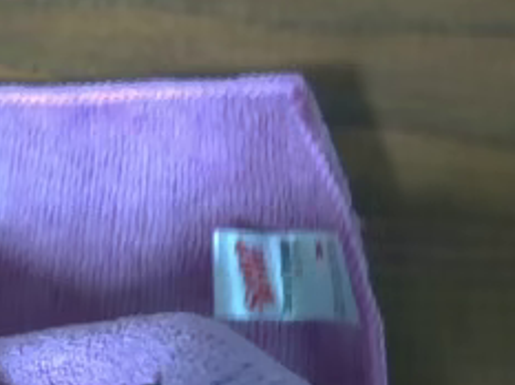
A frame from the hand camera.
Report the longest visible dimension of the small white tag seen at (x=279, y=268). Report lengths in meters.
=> ~0.031 m
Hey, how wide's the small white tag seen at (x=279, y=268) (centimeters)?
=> ~2.0 cm
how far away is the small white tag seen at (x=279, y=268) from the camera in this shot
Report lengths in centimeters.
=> ~17.0 cm
